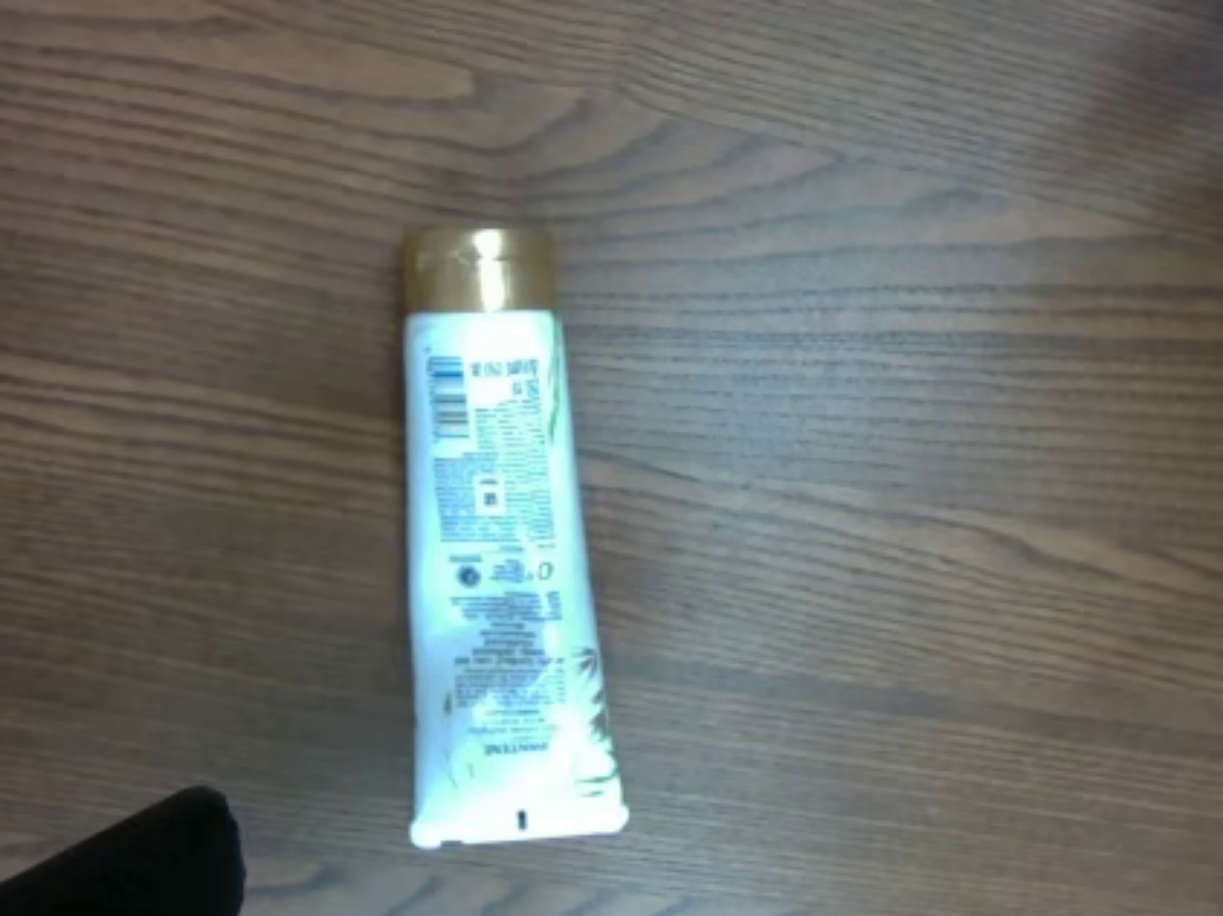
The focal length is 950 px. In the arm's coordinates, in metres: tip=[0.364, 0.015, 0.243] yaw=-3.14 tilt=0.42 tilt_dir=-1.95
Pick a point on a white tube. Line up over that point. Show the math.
White tube: pixel (517, 758)
Where the gripper would land: (600, 553)
Gap right in the image ≈ -0.030 m
Gap up in the image ≈ -0.069 m
Image right, in the arm's axes = (cos(yaw), sin(yaw)) = (cos(-3.14), sin(-3.14)) = (-1.000, -0.002)
Image up, in the arm's axes = (-sin(yaw), cos(yaw)) = (0.002, -1.000)
Move = gap right * image right + gap up * image up = -0.030 * (-1.000, -0.002) + (-0.069) * (0.002, -1.000) = (0.030, 0.069) m
New position = tip + move = (0.364, 0.015) + (0.030, 0.069) = (0.394, 0.084) m
Distance to move = sqrt(0.030^2 + 0.069^2) = 0.075 m
Already lined up (within 0.02 m)? 0.075 >= 0.02, so no
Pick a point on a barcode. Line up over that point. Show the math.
Barcode: pixel (444, 366)
Where the gripper would land: (600, 553)
Gap right in the image ≈ -0.050 m
Gap up in the image ≈ 0.062 m
Image right, in the arm's axes = (cos(yaw), sin(yaw)) = (cos(-3.14), sin(-3.14)) = (-1.000, -0.002)
Image up, in the arm's axes = (-sin(yaw), cos(yaw)) = (0.002, -1.000)
Move = gap right * image right + gap up * image up = -0.050 * (-1.000, -0.002) + 0.062 * (0.002, -1.000) = (0.050, -0.062) m
New position = tip + move = (0.364, 0.015) + (0.050, -0.062) = (0.414, -0.047) m
Distance to move = sqrt(0.050^2 + (-0.062)^2) = 0.080 m
Already lined up (within 0.02 m)? 0.080 >= 0.02, so no
